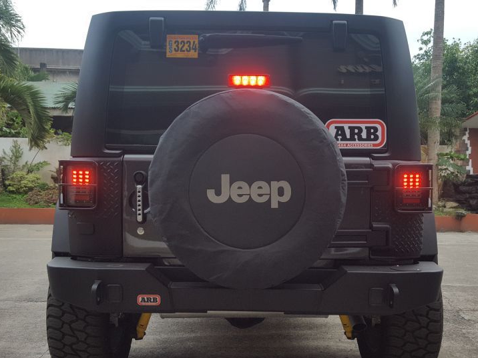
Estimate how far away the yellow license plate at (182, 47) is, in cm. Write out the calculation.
Edges: (166, 46), (198, 46)
Physical span ≈ 17.0 cm
Span in pixels = 198 − 166 = 32 px
Focal length ≈ 620 px
Depth = focal length × physical span ÷ span in pixels = 620 × 17.0 ÷ 32 = 329.4 cm
